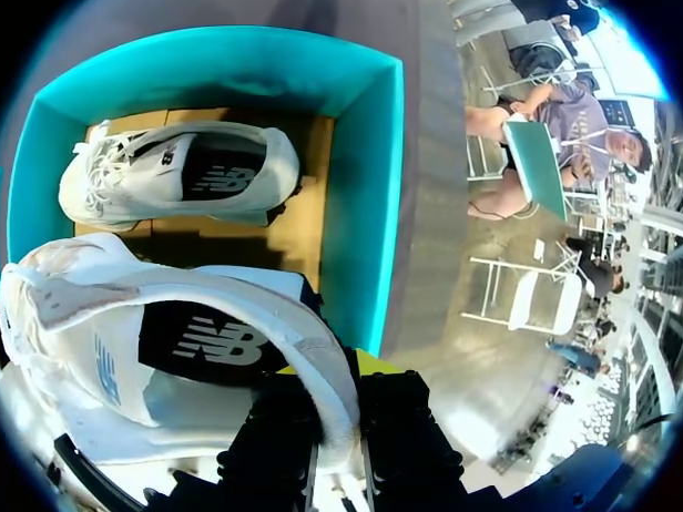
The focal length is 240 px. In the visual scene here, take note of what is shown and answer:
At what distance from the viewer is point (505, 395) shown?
234.1 centimetres

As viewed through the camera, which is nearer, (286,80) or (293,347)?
(293,347)

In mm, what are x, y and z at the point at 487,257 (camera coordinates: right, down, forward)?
(1098, 8, 1525)

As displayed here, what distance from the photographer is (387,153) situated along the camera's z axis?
0.148 meters

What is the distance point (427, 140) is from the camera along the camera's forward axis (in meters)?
0.310

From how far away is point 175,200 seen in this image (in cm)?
13.6

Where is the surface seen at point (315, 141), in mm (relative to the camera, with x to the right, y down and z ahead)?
(-30, -135, 251)

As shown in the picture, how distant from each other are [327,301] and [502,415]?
4.449 metres

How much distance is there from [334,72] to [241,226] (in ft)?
0.596

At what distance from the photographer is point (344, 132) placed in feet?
0.732

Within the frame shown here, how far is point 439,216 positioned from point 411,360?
1376 mm

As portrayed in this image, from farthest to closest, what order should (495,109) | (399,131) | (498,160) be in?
1. (498,160)
2. (495,109)
3. (399,131)

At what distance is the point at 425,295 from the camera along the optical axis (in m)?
0.356

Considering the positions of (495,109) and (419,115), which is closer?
(419,115)

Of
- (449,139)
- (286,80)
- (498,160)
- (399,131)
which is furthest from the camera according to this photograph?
(498,160)

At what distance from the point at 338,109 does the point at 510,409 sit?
482.9 cm

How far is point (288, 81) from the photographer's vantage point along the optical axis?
0.166 meters

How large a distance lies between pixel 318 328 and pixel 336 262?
14.0cm

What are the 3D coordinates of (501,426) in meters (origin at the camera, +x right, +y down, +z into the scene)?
(3.014, 3.171, 2.722)

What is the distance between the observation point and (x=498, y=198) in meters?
0.850

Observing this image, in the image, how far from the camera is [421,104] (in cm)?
29.7

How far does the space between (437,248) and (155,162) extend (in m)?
0.371

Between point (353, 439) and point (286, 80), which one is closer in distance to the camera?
point (353, 439)
